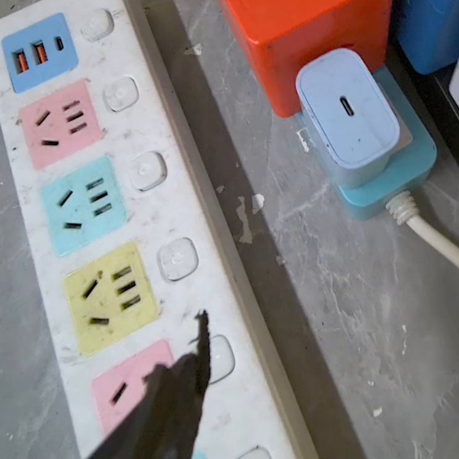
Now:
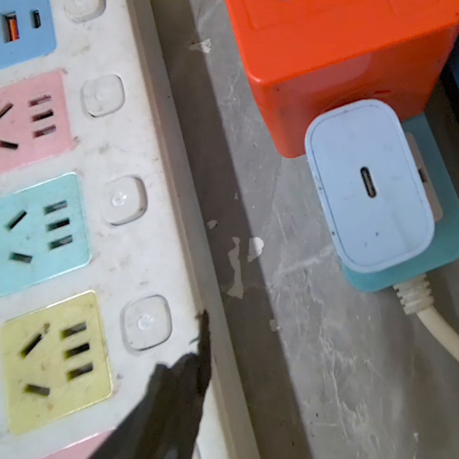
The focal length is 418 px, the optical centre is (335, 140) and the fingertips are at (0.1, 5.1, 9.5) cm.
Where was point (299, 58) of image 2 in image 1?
[282, 22]
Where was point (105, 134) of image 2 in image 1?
[126, 123]
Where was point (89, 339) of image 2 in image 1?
[135, 278]
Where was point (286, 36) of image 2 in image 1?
[270, 9]
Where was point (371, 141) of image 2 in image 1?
[344, 76]
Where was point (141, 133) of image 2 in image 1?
[155, 118]
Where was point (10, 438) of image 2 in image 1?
[83, 359]
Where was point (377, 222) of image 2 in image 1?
[358, 131]
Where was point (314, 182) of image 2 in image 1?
[307, 115]
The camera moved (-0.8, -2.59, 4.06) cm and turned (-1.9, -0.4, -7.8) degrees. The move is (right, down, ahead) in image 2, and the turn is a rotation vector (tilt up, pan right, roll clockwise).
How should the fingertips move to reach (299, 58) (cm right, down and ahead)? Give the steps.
Match in image 1: (282, 22)
Lens distortion: small, but non-square pixels can throw off triangulation
Depth by eye ≈ 10.2 cm
Right of the camera ≈ -0.9 cm
Down from the camera ≈ -1.8 cm
Offset = (right, down, depth) - fingertips = (-0.9, -1.8, 10.2) - (0.1, 5.1, 9.5) = (-1.0, -6.9, 0.7) cm
Between the fingers? no
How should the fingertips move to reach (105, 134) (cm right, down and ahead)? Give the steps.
Match in image 1: (126, 123)
Lens distortion: small
Without the rotation = (126, 123) rotated by (1.9, 0.4, 7.8) degrees = (134, 81)
Shift in y = 81 - 134 = -53 px
Pixels from centre = 81 - 140 = -59 px
Depth = (focal length × move down - pixels from centre × move ahead) / shift = (418 × (-2.59) - (-59) × 4.06) / (-53) = (-1082.62 - (-239.54)) / (-53) = -843.08 / (-53) = 15.9 cm
Right of the camera = (x - centre x) × depth / focal length = (105 - 335) × 15.9 / 418 = -8.7 cm
Down from the camera = (y - centre y) × depth / focal length = (134 - 140) × 15.9 / 418 = -0.2 cm
Offset = (right, down, depth) - fingertips = (-8.7, -0.2, 15.9) - (0.1, 5.1, 9.5) = (-8.8, -5.3, 6.4) cm
Between the fingers? no
